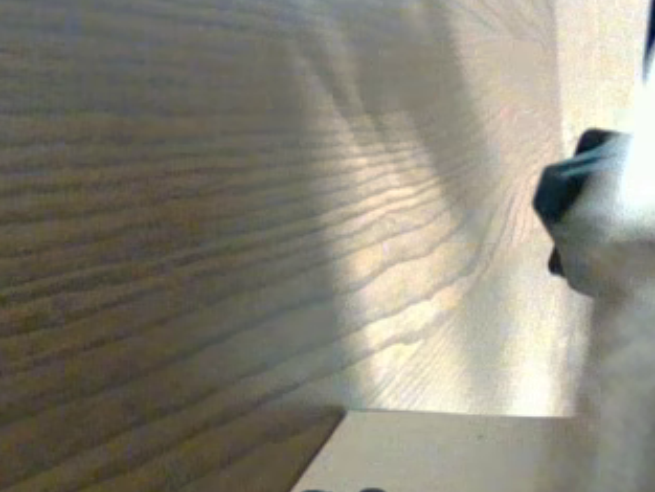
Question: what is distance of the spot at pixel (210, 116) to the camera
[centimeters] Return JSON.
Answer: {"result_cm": 22.2}

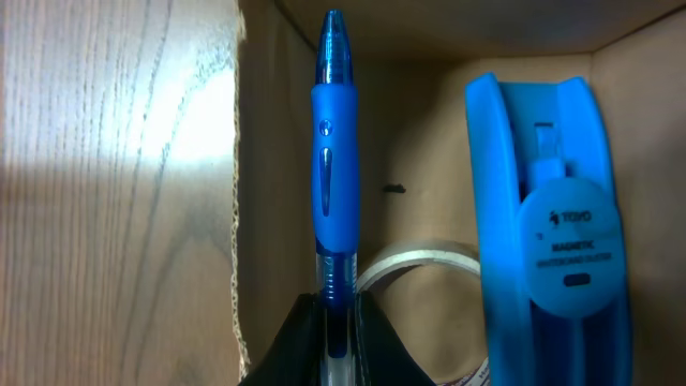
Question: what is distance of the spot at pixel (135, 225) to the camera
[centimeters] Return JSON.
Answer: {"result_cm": 21.0}

